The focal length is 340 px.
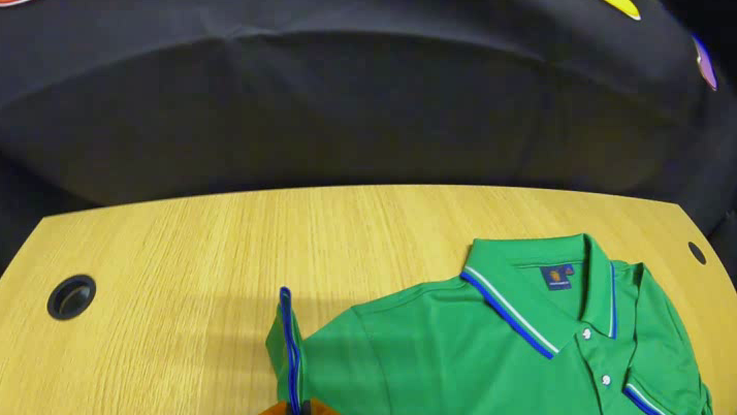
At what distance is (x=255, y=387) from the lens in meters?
0.147

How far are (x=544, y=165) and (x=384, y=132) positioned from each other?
0.685 feet

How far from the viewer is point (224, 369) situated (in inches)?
6.06

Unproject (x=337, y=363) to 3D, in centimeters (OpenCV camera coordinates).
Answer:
(-1.6, 10.1, 16.9)

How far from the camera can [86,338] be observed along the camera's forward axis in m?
0.149

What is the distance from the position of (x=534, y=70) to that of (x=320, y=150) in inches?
9.56

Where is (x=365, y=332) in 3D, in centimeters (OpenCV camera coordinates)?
(0.0, 8.6, 18.8)

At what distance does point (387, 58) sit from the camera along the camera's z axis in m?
0.262

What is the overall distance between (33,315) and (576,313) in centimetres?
45.0

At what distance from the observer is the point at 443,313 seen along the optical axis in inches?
8.26

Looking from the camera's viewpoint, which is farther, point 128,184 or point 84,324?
point 128,184

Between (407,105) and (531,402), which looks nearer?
(531,402)

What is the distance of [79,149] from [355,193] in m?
0.294

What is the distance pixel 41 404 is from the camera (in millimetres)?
93

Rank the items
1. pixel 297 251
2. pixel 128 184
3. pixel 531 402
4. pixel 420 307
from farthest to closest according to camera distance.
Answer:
pixel 128 184 > pixel 297 251 > pixel 420 307 > pixel 531 402

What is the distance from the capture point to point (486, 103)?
304mm

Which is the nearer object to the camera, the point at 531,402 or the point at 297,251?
the point at 531,402

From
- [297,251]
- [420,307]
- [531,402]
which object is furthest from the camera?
[297,251]

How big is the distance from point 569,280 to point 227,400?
0.931 ft

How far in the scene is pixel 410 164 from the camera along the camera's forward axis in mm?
345

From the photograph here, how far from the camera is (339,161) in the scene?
33.0 cm

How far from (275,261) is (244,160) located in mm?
133

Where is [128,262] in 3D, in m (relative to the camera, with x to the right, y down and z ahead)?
(-0.198, 0.043, 0.219)
